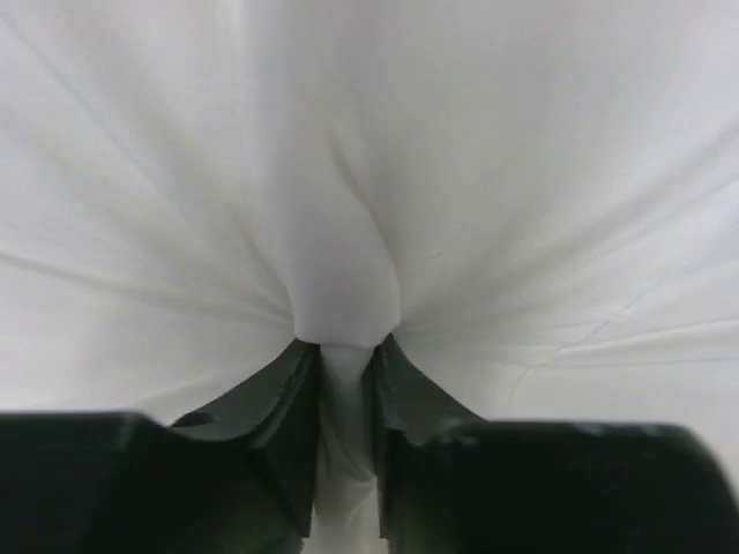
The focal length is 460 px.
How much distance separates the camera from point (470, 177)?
12.7cm

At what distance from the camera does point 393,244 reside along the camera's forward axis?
0.432ft

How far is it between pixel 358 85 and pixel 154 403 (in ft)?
0.420

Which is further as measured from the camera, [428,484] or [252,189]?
[252,189]

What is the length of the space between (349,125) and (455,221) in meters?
0.040

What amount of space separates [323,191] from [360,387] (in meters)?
0.055

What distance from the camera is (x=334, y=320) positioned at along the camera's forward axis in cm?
13.0

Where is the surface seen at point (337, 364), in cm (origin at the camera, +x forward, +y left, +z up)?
(12.5, 0.8, -2.2)

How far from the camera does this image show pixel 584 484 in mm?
30

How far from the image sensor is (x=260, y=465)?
0.061m

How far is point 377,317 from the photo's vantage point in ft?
0.438

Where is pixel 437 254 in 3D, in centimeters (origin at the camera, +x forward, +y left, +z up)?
(13.4, -2.0, 0.9)

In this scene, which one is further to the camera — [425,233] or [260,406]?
[425,233]

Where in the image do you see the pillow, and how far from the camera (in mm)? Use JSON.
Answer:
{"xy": [346, 173], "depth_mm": 122}

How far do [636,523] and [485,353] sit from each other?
0.419ft

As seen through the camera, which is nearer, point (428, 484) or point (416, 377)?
point (428, 484)

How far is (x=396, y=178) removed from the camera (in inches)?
4.89

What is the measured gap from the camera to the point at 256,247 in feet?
0.439
